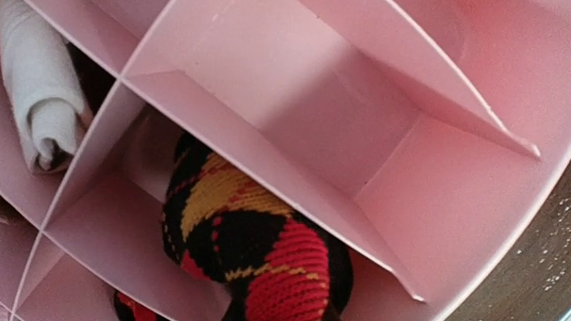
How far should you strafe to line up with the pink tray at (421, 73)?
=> right 4.9 cm
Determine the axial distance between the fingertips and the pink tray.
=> 4.0 cm
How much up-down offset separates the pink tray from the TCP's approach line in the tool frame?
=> up 6.2 cm
